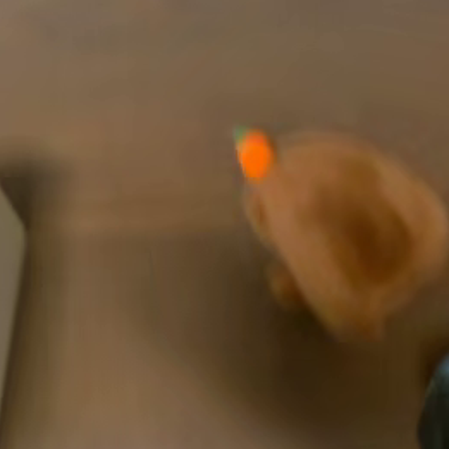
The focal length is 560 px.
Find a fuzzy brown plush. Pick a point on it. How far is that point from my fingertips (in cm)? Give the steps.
Where the fingertips would meet: pixel (143, 414), depth: about 9.5 cm
Fuzzy brown plush: pixel (350, 222), depth: about 27.5 cm
Ahead = object depth - fingertip depth = 27.5 - 9.5 = 18.0 cm
Right of the fingertips: about 10.2 cm
Down from the fingertips: about -2.8 cm
Distance = sqrt(ahead^2 + right^2 + down^2) = sqrt(18.0^2 + 10.2^2 + (-2.8)^2) = 20.9 cm
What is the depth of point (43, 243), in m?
0.382
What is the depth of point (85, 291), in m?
0.357
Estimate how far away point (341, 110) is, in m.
0.404
